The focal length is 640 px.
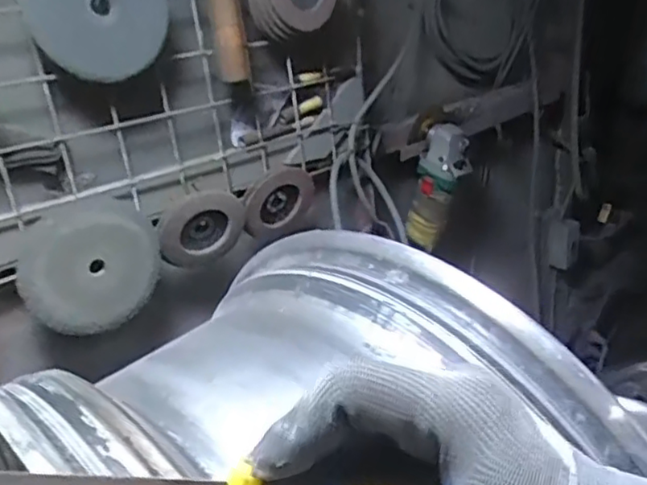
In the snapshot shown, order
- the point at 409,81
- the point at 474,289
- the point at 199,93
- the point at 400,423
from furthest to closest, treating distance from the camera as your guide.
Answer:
the point at 409,81 → the point at 199,93 → the point at 474,289 → the point at 400,423

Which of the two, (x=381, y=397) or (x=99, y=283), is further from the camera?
(x=99, y=283)

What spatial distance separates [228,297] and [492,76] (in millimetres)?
716

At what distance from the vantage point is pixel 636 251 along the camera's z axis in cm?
153.3

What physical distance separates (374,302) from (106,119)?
35.2 centimetres

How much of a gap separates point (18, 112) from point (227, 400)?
34.9 centimetres

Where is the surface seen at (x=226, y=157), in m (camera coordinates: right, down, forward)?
(-0.103, -0.091, 0.699)

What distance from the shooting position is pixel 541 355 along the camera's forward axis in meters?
0.332

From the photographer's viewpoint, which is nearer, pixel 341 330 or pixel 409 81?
pixel 341 330

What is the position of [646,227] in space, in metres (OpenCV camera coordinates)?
(0.792, -0.038, 1.498)

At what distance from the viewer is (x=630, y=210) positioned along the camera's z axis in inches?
57.34

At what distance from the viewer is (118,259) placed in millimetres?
617

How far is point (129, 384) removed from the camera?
14.72 inches

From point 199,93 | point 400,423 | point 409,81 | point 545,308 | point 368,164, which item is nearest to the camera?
point 400,423

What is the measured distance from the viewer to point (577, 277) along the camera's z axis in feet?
4.382

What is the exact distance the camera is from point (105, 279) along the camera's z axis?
0.613 m

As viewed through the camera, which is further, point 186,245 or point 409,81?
point 409,81

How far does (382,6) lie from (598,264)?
0.890 m

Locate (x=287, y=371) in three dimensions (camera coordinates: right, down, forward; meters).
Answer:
(-0.019, 0.070, 0.350)

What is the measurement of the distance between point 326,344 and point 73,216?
32.9cm

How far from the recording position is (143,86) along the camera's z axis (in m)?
0.607

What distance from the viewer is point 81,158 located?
60.7 cm

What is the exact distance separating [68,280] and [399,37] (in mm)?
607
